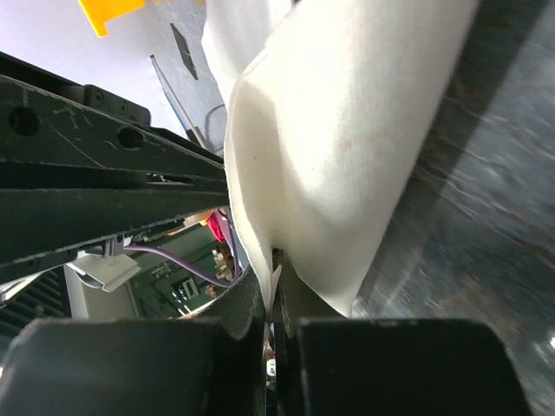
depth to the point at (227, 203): 5.8 inches
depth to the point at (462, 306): 3.5 inches
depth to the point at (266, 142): 3.5 inches
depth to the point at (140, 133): 4.7 inches
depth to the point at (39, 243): 3.9 inches
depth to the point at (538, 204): 2.2 inches
